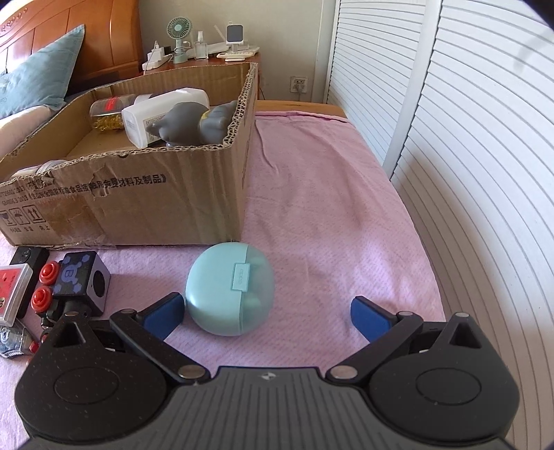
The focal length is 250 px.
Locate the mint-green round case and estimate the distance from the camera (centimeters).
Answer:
[230,289], 12.9 centimeters

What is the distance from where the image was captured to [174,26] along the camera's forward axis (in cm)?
71.1

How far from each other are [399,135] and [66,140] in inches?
23.93

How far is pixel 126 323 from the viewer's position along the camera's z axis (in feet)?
0.259

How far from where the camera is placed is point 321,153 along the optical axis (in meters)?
0.259

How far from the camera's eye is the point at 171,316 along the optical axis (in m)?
0.117

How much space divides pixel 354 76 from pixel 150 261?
92.0cm

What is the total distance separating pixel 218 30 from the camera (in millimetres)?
860

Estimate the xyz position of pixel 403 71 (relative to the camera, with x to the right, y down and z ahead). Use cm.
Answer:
(32.2, -39.6, 45.7)

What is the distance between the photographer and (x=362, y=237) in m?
0.185

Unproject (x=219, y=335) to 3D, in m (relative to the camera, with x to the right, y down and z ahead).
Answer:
(-0.026, 0.053, 0.131)

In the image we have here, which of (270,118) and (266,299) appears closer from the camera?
(266,299)

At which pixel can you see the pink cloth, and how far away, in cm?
[322,207], 20.6 cm

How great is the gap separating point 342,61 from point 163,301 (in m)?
1.104

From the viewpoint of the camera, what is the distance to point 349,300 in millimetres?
153

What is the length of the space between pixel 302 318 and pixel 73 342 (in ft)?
0.396

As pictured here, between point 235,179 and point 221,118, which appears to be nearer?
point 235,179

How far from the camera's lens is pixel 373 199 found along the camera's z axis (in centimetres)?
21.0

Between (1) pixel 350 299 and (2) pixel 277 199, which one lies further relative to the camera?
(2) pixel 277 199

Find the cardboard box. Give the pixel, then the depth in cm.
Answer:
(156, 204), 13.9 cm
